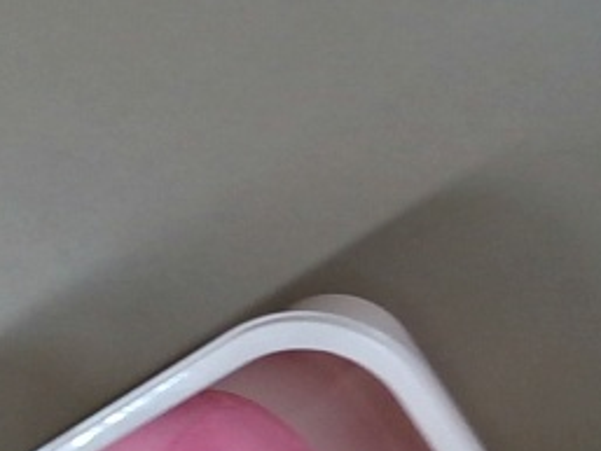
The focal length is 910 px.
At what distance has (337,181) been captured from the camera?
19.45 inches

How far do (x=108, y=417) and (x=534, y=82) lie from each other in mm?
269

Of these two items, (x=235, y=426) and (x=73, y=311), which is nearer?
(x=235, y=426)

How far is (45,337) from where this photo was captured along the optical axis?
21.16 inches

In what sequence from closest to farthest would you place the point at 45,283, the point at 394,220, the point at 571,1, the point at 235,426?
the point at 235,426 → the point at 571,1 → the point at 394,220 → the point at 45,283

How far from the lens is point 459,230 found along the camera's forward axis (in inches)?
19.24

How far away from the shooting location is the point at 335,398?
0.509 metres

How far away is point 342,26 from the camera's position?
18.88 inches

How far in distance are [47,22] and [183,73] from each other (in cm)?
7.8

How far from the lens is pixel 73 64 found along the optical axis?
50.5 centimetres

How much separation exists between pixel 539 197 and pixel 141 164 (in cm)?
21.7

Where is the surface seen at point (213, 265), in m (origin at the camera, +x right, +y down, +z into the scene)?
(-0.048, 0.023, 0.513)

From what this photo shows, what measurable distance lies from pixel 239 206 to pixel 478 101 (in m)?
0.141

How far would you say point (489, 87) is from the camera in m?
0.473

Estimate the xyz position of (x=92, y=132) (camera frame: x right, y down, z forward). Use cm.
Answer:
(-11.3, -5.0, 51.0)

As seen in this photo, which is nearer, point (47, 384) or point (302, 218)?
point (302, 218)

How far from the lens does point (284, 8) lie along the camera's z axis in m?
0.483

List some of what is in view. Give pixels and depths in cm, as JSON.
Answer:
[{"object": "box", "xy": [436, 435], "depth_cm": 35.7}]
